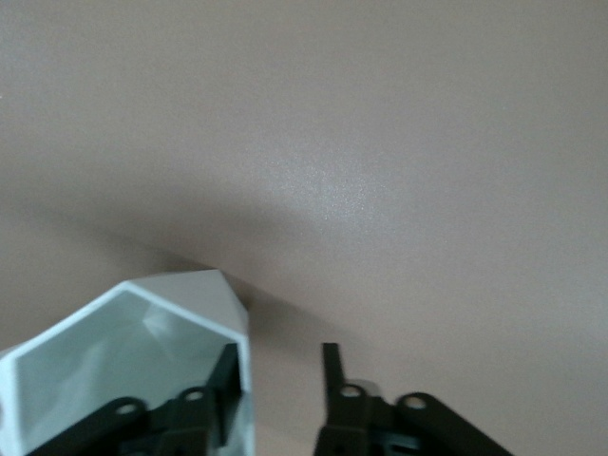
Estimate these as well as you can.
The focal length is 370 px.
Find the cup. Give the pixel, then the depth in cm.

(124, 351), 18.5 centimeters

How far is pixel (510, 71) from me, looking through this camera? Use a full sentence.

Pixel (510, 71) has a depth from the camera of 21.2 centimeters.

